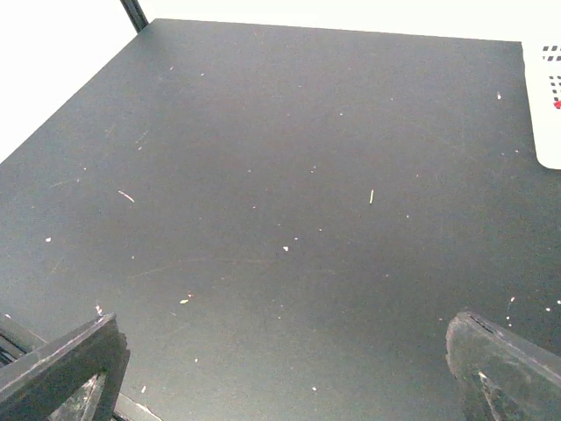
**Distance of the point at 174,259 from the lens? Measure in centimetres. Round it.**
45 cm

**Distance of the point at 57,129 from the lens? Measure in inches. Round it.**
26 in

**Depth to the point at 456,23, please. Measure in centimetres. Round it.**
57 cm

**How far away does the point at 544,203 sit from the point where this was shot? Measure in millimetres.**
394 mm

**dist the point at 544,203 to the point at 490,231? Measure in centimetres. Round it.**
8 cm

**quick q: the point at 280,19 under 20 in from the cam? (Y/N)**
N

